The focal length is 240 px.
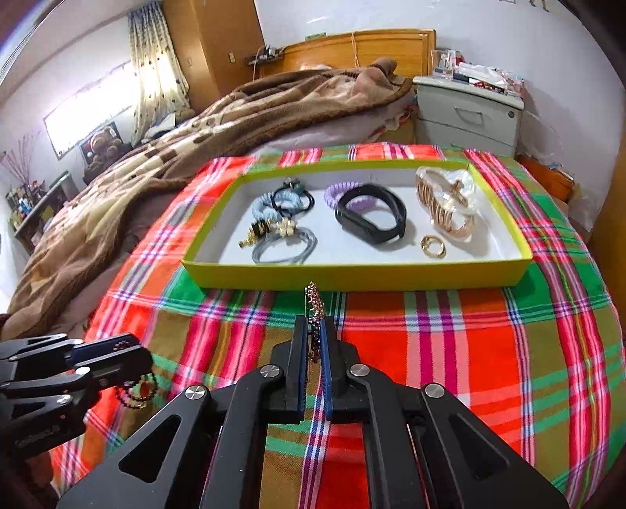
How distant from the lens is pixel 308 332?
11.8 centimetres

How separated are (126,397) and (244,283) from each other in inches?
5.90

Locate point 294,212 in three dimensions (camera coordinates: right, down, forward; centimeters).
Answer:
(-1.7, -5.1, 24.0)

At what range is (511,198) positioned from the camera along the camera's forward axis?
0.211 meters

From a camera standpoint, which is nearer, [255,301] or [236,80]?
[255,301]

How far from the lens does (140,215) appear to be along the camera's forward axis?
1.339ft

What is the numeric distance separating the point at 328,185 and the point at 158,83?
8.491ft

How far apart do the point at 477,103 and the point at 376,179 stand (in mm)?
680

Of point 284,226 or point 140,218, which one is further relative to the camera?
point 140,218

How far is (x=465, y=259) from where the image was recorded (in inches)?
6.74

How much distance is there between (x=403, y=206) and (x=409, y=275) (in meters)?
0.075

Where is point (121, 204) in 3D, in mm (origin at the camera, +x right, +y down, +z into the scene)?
(-535, -163, 510)

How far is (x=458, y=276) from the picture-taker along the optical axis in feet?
0.468

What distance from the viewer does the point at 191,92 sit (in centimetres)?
171.2

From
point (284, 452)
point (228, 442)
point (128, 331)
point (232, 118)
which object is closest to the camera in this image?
point (228, 442)

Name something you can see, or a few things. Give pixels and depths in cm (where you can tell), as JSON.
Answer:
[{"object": "yellow-green tray", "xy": [352, 274], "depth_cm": 15.4}, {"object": "black band", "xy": [372, 219]}, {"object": "rhinestone brooch", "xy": [315, 302]}]

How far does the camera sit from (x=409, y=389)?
0.241 feet

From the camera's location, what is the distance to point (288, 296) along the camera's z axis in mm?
180
